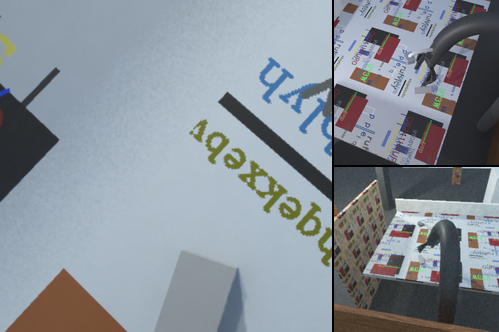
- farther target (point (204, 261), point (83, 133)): point (83, 133)
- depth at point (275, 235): 23.2cm
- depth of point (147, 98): 25.7cm
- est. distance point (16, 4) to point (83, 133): 8.4cm
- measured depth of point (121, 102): 25.9cm
